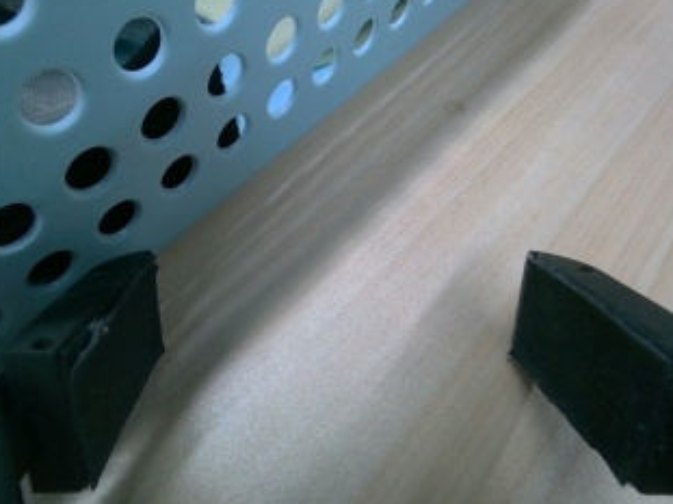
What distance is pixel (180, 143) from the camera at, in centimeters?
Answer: 9.1 cm.
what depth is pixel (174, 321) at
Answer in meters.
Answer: Around 0.102 m.
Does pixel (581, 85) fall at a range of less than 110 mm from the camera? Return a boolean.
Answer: False
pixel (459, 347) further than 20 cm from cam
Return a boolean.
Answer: False
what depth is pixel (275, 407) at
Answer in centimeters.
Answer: Looks like 9.6 cm.
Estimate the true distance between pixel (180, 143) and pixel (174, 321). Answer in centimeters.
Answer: About 3.9 cm, straight-line.
